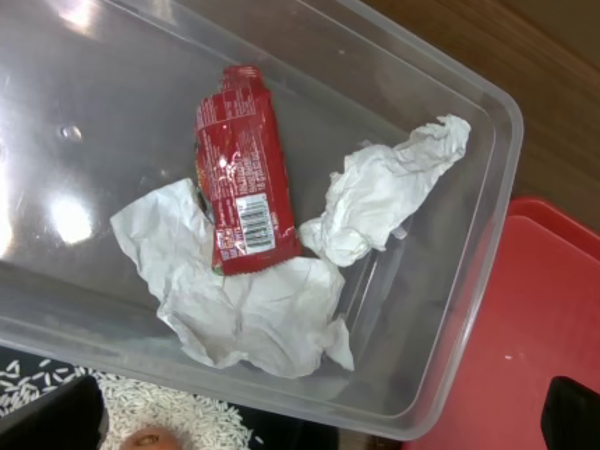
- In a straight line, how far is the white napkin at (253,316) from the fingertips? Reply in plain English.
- The fingertips are 6.8 inches from the white napkin at (253,316).
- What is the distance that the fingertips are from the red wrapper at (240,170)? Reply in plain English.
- It's 7.0 inches.
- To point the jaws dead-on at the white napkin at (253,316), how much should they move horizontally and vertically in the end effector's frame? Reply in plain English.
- To center the white napkin at (253,316) on the tool axis, the gripper moves 1.7 inches to the left and 3.3 inches down.
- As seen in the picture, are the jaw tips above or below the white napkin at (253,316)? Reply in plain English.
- In the picture, the jaw tips are below the white napkin at (253,316).
